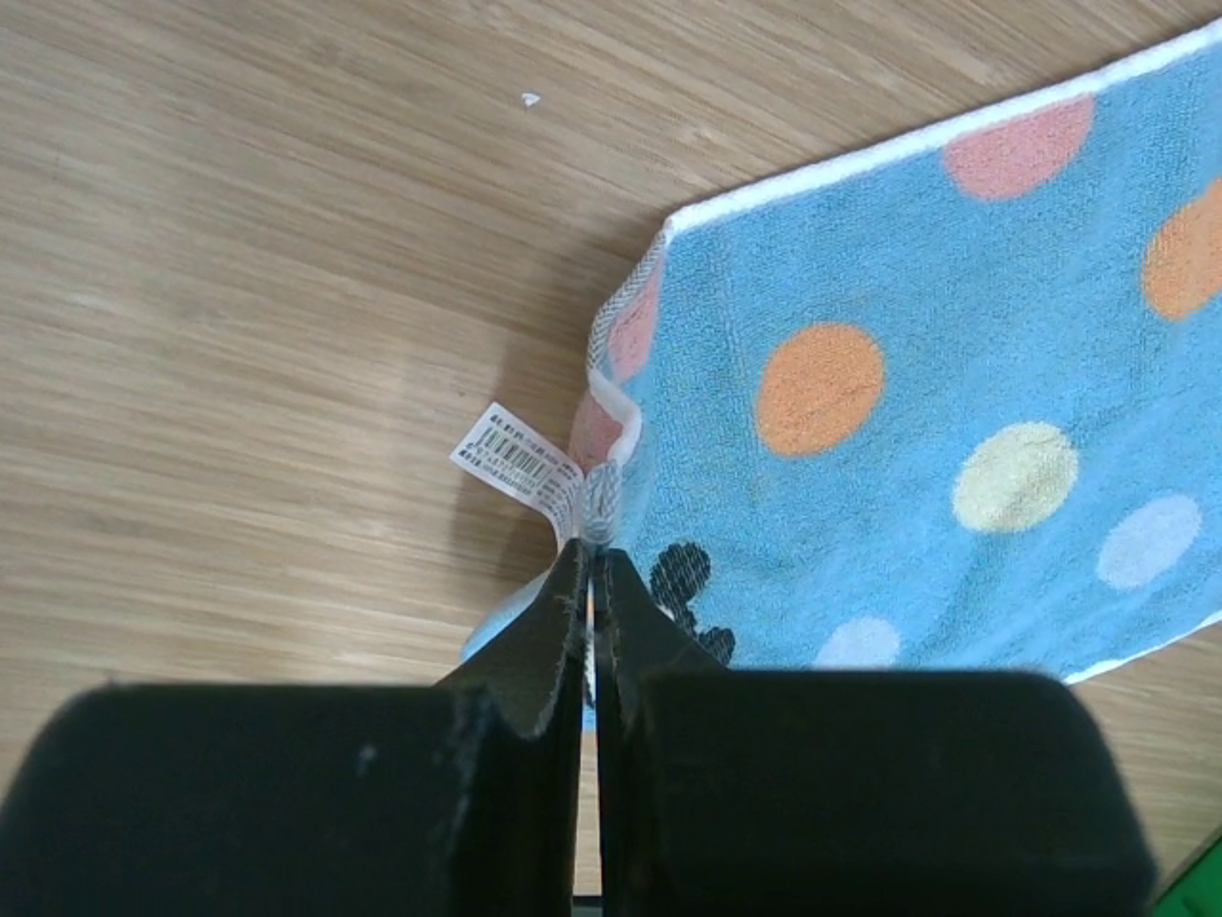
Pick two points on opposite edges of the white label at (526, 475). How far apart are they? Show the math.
Actual size ≈ 2.1 cm
Endpoints: (510, 496), (551, 443)
Size in the image = √((551 - 510)² + (496 - 443)²) = 67 px
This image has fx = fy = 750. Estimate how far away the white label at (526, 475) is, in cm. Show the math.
Distance from the camera = focal length · actual size / size in the image = 750 · 2.1 / 67 = 23.5 cm
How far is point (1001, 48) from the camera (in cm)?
19.8
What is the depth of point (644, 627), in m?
0.10
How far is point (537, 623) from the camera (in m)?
0.10
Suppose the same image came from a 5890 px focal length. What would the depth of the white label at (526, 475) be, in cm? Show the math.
Distance from the camera = focal length · actual size / size in the image = 5890 · 2.1 / 67 = 184.6 cm
